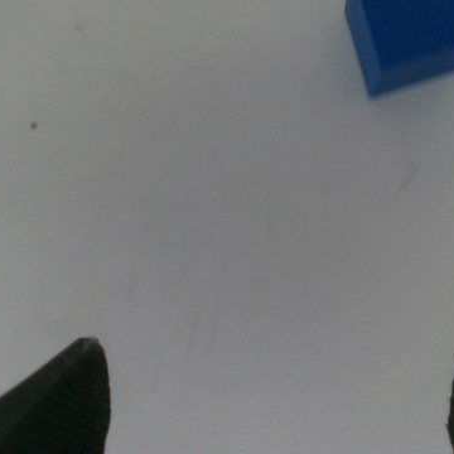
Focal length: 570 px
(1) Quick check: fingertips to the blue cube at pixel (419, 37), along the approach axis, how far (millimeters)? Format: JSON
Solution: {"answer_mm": 176}
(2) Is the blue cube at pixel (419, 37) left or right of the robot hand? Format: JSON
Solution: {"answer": "right"}
